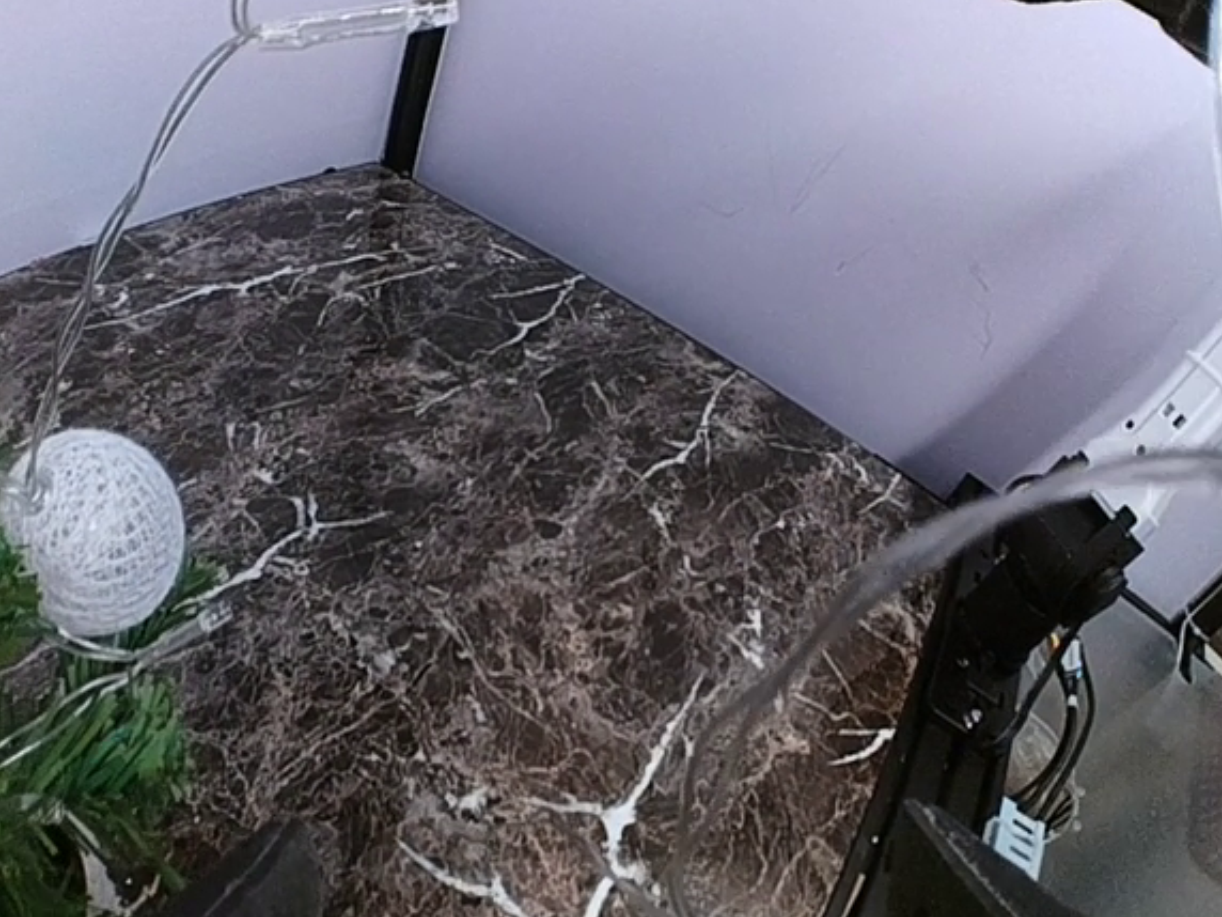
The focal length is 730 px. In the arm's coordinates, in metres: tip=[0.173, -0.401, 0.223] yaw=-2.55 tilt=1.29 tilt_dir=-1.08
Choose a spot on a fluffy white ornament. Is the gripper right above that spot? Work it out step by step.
Fluffy white ornament: pixel (101, 535)
Going straight down, the gripper lands: below the picture
Offset right in the picture ≈ -0.104 m
Offset up in the picture ≈ 0.060 m
Picture right, in the arm's axes = (cos(yaw), sin(yaw)) = (cos(-2.55), sin(-2.55)) = (-0.830, -0.558)
Picture up, in the arm's axes = (-sin(yaw), cos(yaw)) = (0.558, -0.830)
Move = offset right × picture right + offset up × picture up = -0.104 × (-0.830, -0.558) + 0.060 × (0.558, -0.830) = (0.120, 0.008) m
Goal = tip + move = (0.173, -0.401) + (0.120, 0.008) = (0.293, -0.393) m
Length of the move = √(0.120² + 0.008²) = 0.120 m
Lined up (within 0.02 m)? 0.120 ≥ 0.02, so no
